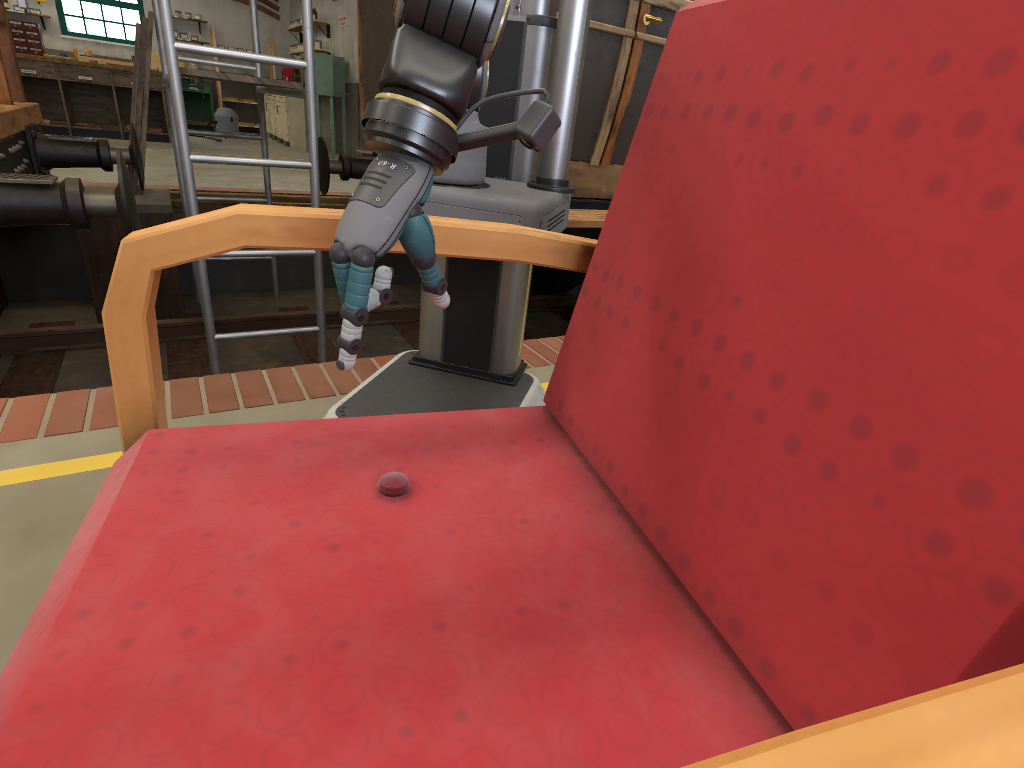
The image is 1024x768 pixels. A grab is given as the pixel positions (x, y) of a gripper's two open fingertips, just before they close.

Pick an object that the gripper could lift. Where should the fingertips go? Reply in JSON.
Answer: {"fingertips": [[351, 488], [433, 488]]}

